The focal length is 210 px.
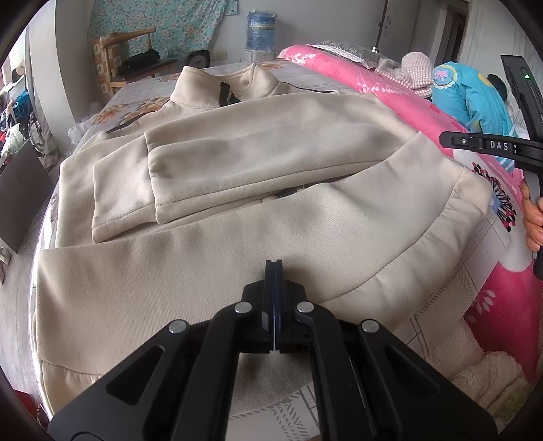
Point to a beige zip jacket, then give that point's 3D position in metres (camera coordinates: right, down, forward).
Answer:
(237, 162), at (-0.034, -0.050, 0.188)

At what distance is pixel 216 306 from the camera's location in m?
0.113

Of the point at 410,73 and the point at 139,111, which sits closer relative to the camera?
the point at 139,111

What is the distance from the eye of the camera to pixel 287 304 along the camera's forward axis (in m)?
0.084

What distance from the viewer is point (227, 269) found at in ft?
0.414

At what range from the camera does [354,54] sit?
1.864 ft

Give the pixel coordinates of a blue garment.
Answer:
[474,95]

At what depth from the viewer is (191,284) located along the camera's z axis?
120mm

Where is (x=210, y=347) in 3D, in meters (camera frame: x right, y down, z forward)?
(-0.020, 0.043, 0.056)

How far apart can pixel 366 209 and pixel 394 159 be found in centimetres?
9.4

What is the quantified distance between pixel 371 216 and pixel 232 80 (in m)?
0.347

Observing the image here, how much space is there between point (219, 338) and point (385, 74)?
0.831 m

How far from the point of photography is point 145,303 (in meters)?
0.107

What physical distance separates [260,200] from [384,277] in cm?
10.7

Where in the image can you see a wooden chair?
[125,37]

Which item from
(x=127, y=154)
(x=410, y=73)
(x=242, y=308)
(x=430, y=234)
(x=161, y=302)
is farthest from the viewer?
(x=410, y=73)

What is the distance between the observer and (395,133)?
253mm

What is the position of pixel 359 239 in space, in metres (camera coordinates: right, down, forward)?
(0.063, 0.017, 0.142)

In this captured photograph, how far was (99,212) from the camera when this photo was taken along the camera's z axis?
13.3 centimetres

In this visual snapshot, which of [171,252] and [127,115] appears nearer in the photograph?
[171,252]
